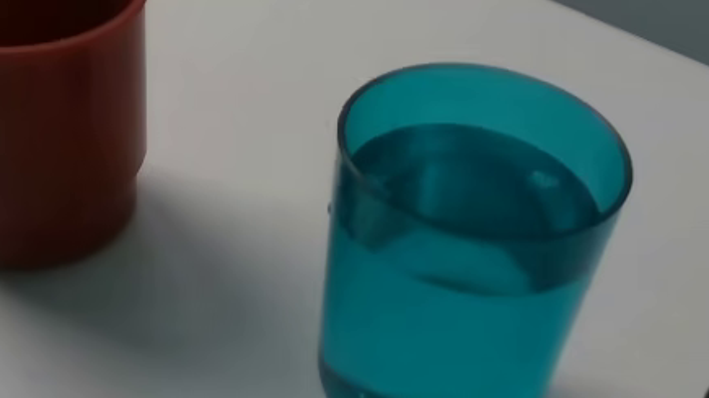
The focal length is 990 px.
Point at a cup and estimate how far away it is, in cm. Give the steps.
Position in the image: (468, 258)
Edges: (328, 252), (591, 278)
Size in pixels = sqrt((591 - 328)^2 + (278 - 252)^2) = 264 px
True size: about 6.2 cm
Depth = focal length * true size / size in pixels = 990 * 6.2 / 264 = 23.2 cm
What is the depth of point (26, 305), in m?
0.307
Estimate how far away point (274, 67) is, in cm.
41.2
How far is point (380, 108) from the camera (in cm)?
24.7
